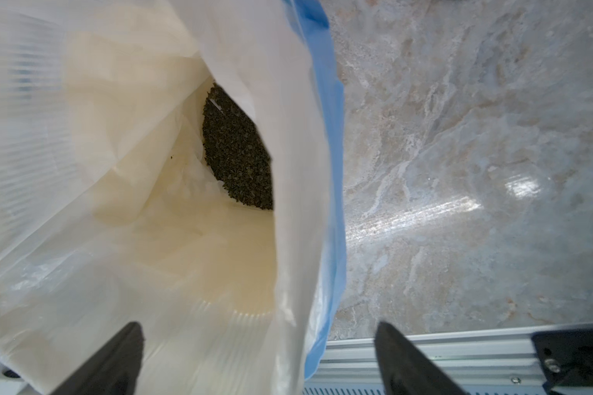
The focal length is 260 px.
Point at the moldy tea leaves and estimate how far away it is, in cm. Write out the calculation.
Pixel: (237, 149)
Edges: (207, 97), (262, 209)
Size in the image = √((262 − 207)² + (209 − 97)²) = 125 px
Physical size ≈ 17.1 cm
Depth = focal length × physical size / size in the image = 260 × 17.1 / 125 = 35.6 cm
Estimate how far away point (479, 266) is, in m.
0.327
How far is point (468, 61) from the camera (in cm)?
26.7
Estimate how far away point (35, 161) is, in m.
0.209
